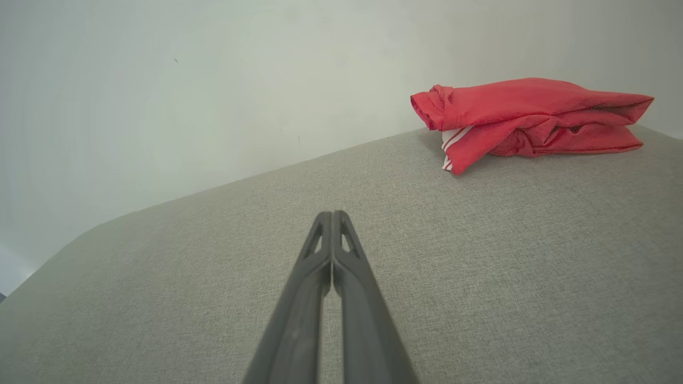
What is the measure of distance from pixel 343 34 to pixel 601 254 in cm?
55.7

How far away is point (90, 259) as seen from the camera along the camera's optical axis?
41.2cm

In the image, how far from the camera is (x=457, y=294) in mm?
193

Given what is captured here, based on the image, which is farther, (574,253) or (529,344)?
(574,253)

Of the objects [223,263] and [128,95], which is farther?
[128,95]

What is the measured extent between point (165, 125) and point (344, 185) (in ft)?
1.759

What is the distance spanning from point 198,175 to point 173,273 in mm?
461

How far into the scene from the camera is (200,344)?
222 mm

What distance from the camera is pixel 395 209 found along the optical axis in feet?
0.924

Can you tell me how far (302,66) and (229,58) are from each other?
157 mm

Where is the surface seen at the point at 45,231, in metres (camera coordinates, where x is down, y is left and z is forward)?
(0.062, 0.934, 0.797)

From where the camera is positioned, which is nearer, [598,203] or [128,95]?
[598,203]

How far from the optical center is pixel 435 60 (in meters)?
0.552

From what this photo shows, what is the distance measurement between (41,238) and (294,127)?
3.027ft

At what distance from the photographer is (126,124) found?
0.628m

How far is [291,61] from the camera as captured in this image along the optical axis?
557 millimetres

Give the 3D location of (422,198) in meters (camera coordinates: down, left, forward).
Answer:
(-0.015, -0.091, 0.283)

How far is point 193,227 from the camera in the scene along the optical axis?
1.256ft

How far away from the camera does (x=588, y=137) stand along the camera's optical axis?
0.259 metres

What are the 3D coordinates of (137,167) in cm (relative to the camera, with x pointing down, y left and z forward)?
(-11.8, 53.0, 68.5)

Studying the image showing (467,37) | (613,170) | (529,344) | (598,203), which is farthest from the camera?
(467,37)

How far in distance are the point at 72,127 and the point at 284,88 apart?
0.548 m

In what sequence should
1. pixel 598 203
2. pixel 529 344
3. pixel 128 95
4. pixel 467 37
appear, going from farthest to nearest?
pixel 128 95 → pixel 467 37 → pixel 598 203 → pixel 529 344
